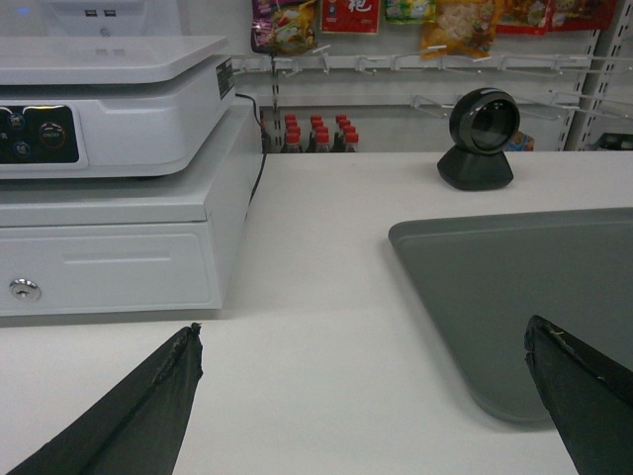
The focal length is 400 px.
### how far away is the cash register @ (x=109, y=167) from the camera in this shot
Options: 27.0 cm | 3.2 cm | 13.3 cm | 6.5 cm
27.0 cm

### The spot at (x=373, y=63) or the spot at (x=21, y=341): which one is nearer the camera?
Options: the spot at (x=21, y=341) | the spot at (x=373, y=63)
the spot at (x=21, y=341)

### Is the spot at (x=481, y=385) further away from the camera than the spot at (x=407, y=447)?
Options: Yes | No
Yes

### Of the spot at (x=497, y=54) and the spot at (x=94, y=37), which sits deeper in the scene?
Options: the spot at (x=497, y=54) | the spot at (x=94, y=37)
the spot at (x=497, y=54)

